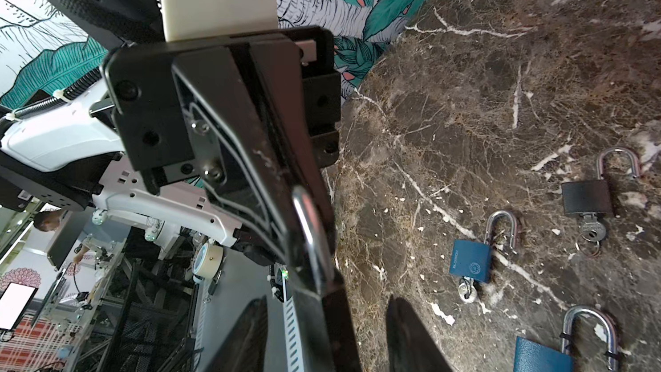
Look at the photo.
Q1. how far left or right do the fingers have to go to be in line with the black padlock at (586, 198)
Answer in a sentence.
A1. The lateral shift required before the jaws line up with the black padlock at (586, 198) is 22.6 centimetres right.

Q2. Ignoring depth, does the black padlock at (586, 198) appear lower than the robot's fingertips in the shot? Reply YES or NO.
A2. NO.

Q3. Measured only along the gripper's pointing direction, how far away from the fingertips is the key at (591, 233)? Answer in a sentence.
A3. Projected onto the approach axis, the distance from the fingertips to the key at (591, 233) comes to 12.7 centimetres.

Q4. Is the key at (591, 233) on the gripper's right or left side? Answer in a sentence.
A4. Relative to the end effector, the key at (591, 233) falls on the right.

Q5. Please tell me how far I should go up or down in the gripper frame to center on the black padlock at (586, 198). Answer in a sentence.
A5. The up/down offset of the black padlock at (586, 198) from the tool axis, in the end effector's frame, is 6.6 centimetres down.

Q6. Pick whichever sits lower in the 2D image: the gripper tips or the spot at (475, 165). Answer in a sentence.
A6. In the 2D image, the gripper tips appear lower than the spot at (475, 165).

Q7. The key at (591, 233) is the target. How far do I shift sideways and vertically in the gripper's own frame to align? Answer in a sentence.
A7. In the gripper's frame, pointing the fingers straight at the key at (591, 233) calls for a shift of 22.6 centimetres right and 8.8 centimetres down.

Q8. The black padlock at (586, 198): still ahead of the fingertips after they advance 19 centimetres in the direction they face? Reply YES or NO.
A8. NO

